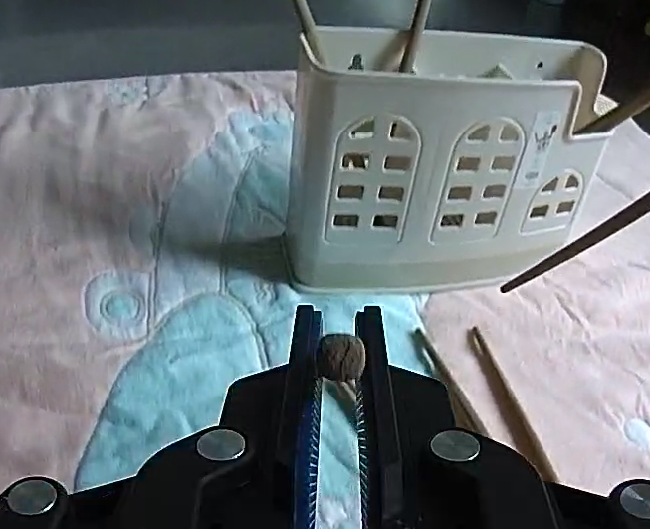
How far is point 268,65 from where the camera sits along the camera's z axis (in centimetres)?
64.3

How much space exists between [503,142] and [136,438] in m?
0.241

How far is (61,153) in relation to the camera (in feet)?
1.469

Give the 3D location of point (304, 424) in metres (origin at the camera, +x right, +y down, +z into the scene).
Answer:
(-0.003, 0.024, 0.091)

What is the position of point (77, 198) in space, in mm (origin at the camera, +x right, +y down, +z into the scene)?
(-175, -42, 407)

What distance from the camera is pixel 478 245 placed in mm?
366

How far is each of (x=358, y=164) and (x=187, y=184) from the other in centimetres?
16.9

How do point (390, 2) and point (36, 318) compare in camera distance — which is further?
point (390, 2)

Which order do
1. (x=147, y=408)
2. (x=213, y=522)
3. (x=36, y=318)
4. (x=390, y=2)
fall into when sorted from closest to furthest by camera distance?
(x=213, y=522)
(x=147, y=408)
(x=36, y=318)
(x=390, y=2)

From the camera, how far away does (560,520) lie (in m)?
0.074

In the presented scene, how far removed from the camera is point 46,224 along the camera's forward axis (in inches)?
15.05

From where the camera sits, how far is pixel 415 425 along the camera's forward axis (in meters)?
0.092

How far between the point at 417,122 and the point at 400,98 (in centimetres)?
1.8

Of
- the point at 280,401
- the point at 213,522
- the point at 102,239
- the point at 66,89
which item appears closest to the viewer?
the point at 213,522

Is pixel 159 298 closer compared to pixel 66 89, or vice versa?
pixel 159 298

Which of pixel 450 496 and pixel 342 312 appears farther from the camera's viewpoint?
pixel 342 312

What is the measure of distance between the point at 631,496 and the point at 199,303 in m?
0.303

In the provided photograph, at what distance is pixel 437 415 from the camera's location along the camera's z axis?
0.094 metres

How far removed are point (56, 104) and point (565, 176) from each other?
0.429 metres

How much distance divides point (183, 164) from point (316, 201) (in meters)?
0.168

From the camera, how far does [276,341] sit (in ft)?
1.105

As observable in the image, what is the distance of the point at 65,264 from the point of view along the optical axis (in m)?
0.358

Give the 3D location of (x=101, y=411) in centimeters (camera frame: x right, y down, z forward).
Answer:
(-11.0, 7.6, 28.5)
